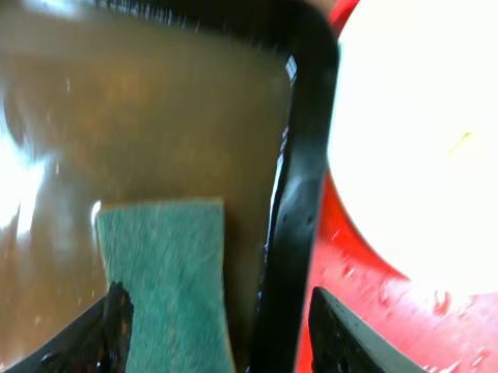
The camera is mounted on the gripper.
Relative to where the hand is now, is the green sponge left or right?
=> left
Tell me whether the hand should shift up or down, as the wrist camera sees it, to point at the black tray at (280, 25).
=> up
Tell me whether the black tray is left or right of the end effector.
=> right
